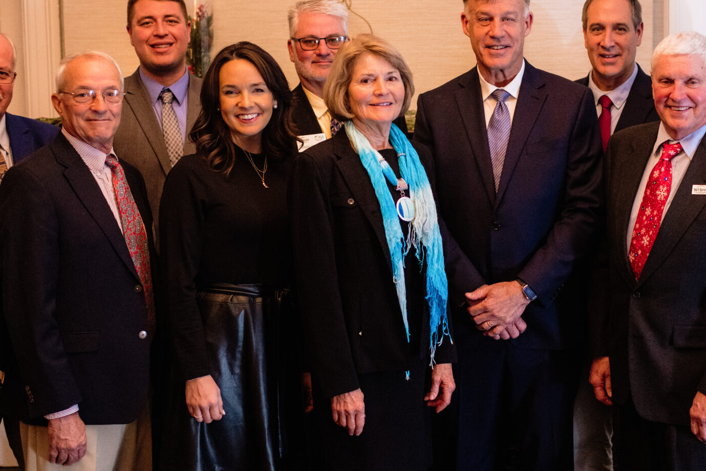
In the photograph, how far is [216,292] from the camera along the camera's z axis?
2.45 metres

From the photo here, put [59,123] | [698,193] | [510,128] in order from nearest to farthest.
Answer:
[698,193]
[510,128]
[59,123]

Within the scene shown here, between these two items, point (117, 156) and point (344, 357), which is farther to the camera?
point (117, 156)

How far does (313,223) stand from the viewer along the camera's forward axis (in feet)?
7.57

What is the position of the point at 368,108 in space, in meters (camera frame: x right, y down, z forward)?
(0.05, -0.36, 2.38)

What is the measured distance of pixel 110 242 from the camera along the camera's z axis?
7.92ft

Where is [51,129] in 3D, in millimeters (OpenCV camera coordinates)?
(-1073, -384, 3161)

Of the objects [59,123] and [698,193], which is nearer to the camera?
[698,193]

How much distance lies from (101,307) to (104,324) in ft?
0.15

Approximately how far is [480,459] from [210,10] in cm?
257

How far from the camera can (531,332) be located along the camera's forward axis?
2633 millimetres

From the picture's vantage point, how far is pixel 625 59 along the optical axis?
2.97m

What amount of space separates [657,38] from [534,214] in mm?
1782

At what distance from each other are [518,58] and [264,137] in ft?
2.85

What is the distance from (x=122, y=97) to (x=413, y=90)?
33.1 inches

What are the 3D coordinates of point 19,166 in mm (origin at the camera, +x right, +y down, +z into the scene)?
(-901, -191, 2410)

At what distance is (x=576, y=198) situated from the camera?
2626 millimetres

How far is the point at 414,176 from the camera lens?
242cm

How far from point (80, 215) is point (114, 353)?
390 millimetres

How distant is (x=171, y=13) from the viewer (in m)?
3.26

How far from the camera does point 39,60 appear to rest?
14.1 feet

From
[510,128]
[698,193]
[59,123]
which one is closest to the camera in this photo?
[698,193]

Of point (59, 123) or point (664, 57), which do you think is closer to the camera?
point (664, 57)
